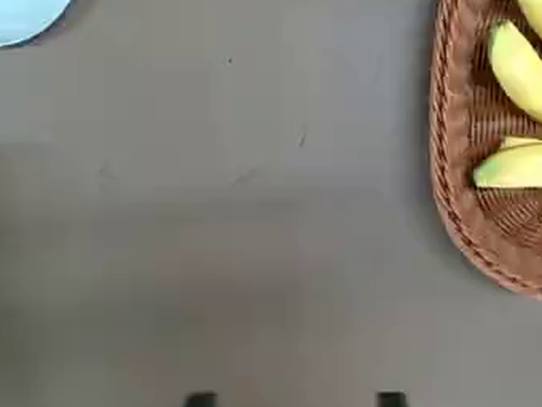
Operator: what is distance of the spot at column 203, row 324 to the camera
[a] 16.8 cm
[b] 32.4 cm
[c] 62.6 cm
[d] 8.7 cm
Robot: c
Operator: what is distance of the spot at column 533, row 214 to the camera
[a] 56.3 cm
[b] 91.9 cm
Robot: a
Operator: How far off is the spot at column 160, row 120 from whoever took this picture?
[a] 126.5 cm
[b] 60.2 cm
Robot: b
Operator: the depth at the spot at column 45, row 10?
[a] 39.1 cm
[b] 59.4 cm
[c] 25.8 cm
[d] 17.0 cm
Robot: b
